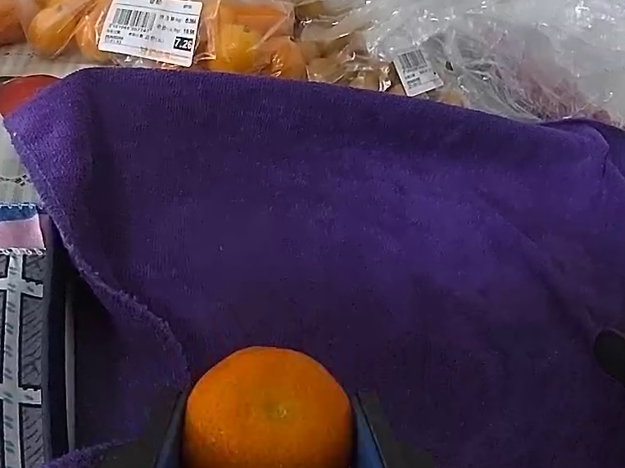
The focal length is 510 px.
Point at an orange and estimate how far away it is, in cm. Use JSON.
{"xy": [266, 430], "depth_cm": 9.7}
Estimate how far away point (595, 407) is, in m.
0.18
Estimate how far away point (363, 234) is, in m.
0.21
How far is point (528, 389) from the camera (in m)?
0.18
